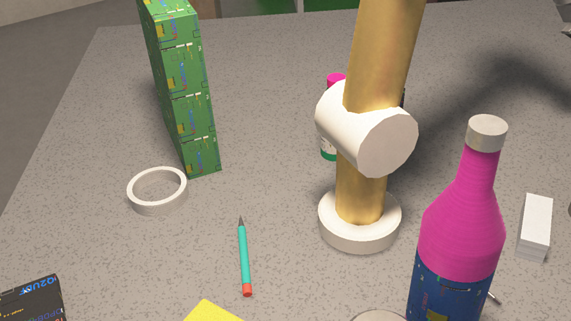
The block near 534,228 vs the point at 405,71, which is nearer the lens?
The point at 405,71.
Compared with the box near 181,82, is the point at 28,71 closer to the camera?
Nope.
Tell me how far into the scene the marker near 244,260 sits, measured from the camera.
Roughly 682 mm.
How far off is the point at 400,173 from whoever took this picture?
Roughly 825 mm.
